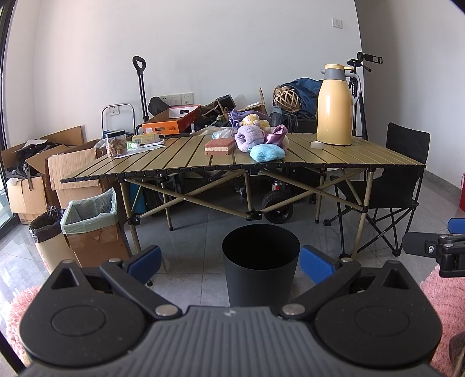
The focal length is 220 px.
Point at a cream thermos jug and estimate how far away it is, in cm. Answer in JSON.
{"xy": [336, 102], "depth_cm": 67.2}
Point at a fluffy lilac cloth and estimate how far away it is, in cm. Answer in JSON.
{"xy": [249, 136], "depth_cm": 54.9}
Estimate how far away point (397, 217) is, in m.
1.094
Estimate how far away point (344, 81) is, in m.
0.652
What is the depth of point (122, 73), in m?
1.331
